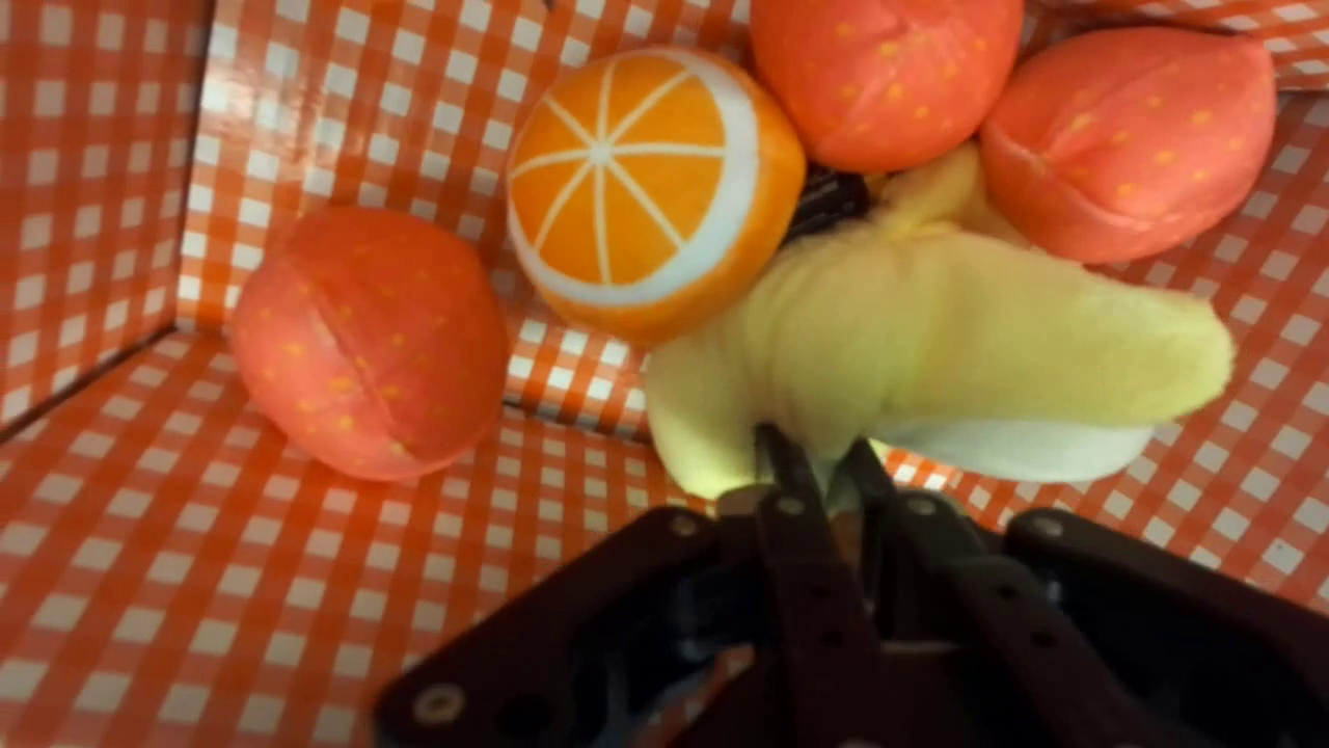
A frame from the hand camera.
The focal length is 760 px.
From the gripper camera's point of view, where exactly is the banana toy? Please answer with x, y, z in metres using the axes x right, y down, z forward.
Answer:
(0.057, -0.008, 0.145)
